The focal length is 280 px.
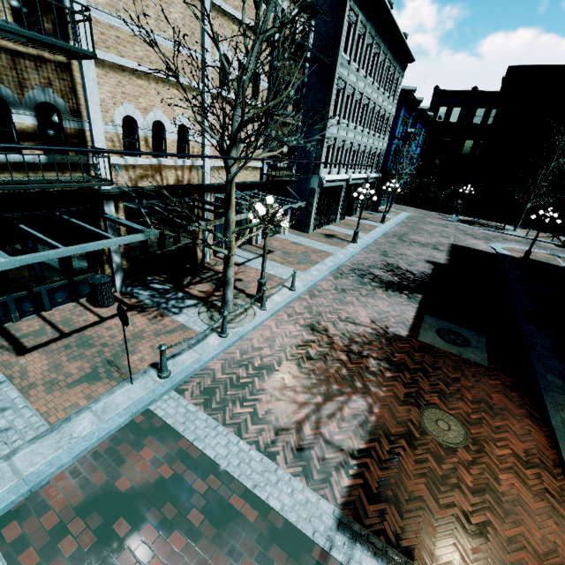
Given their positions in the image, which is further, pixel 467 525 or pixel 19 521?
pixel 467 525

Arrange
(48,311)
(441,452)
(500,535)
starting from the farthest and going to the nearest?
1. (48,311)
2. (441,452)
3. (500,535)

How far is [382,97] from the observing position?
75.1 ft

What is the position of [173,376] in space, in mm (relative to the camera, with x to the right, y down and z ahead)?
(-2548, 2197, 6602)

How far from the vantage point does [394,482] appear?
518 centimetres

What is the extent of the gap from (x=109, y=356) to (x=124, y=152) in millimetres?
6443

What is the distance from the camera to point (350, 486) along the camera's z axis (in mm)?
5020

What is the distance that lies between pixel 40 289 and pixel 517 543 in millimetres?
11809

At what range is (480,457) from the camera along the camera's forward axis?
19.1 ft

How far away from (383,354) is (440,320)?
3.78m

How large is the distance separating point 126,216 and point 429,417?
10.5m

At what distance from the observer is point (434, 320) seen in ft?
35.2

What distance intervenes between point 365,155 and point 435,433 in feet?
74.4

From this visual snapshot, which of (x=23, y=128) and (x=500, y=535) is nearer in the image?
(x=500, y=535)

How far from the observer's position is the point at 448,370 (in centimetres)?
823

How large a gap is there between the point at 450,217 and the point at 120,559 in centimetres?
3787

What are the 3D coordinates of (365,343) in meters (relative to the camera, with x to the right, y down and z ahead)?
(2.63, 1.94, 8.91)

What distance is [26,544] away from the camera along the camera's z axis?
12.6 feet

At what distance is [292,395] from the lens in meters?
6.70

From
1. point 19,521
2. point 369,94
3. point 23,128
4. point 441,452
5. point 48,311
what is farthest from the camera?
point 369,94

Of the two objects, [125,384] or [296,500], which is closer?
[296,500]

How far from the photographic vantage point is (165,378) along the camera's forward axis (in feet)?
21.4

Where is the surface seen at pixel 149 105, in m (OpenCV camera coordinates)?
(-4.09, -5.45, 8.70)
